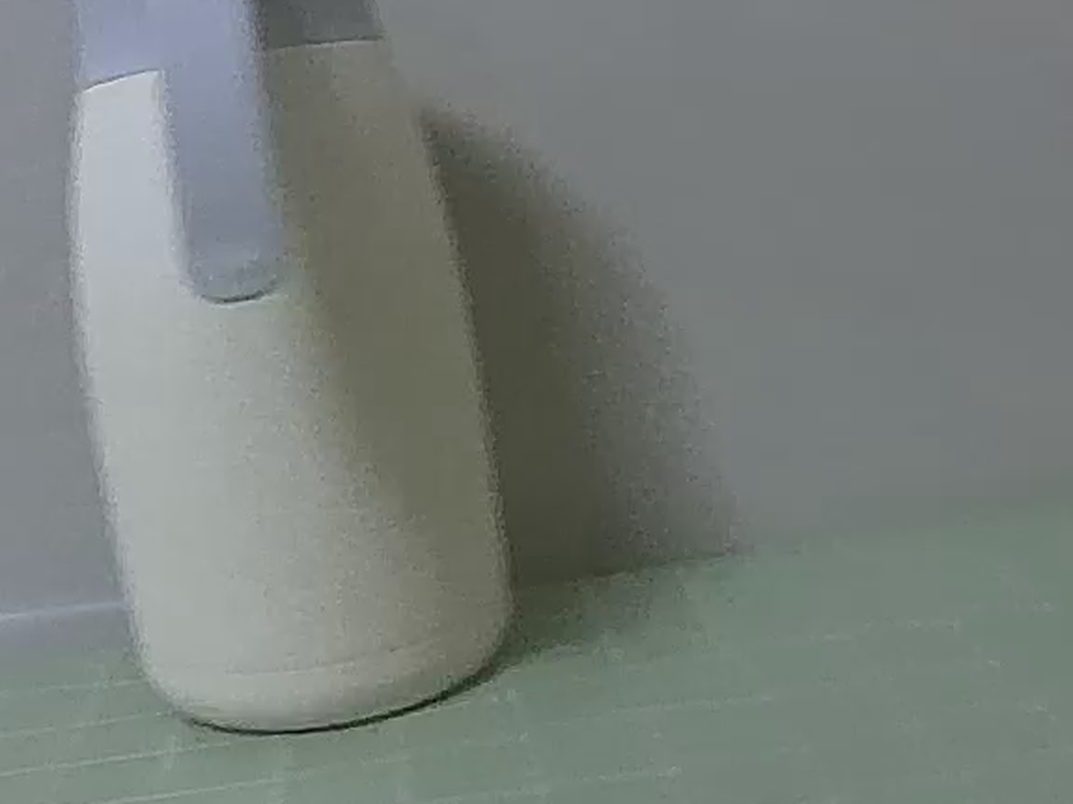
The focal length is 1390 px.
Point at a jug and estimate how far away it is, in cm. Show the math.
Pixel: (280, 379)
Opposite edges: (77, 325), (456, 259)
Size in pixels = sqrt((456 - 77)^2 + (325 - 259)^2) = 385 px
Physical size: about 12.2 cm
Depth = focal length * physical size / size in pixels = 1390 * 12.2 / 385 = 44.0 cm
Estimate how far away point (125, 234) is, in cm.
40.4
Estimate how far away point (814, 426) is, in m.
0.550
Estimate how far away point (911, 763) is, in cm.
36.0
